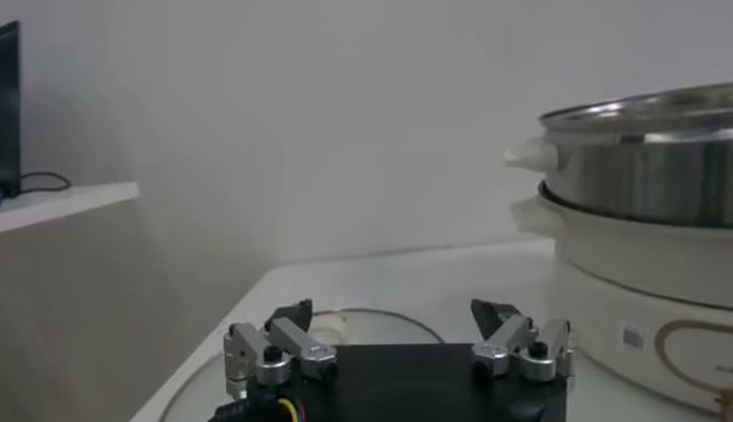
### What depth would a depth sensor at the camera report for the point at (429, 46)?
About 62.0 cm

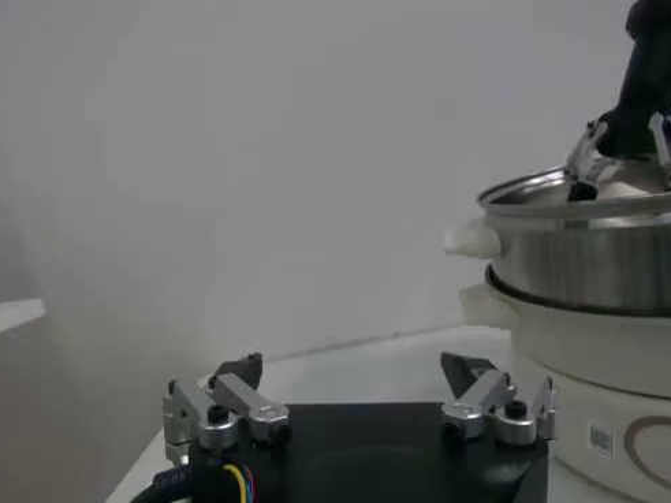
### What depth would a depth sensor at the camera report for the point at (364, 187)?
About 66.7 cm

